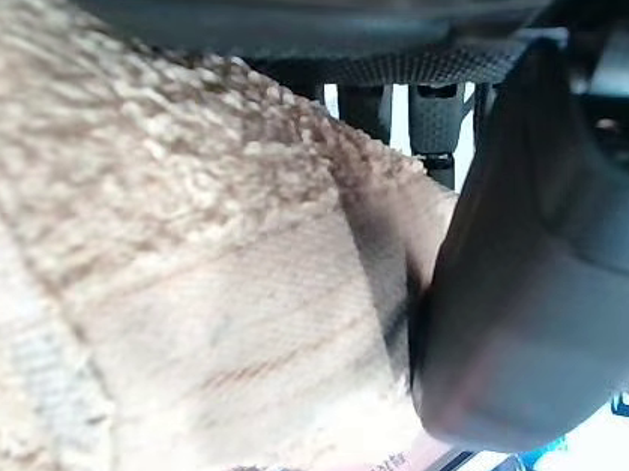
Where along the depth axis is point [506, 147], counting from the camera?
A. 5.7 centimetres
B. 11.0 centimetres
A

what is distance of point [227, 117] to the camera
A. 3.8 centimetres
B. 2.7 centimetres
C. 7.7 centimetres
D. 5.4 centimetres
C

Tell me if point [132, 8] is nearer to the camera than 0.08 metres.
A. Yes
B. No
A

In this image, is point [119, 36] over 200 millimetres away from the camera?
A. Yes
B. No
B

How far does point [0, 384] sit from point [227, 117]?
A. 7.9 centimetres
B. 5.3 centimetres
B

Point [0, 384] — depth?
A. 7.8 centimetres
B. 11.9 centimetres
A

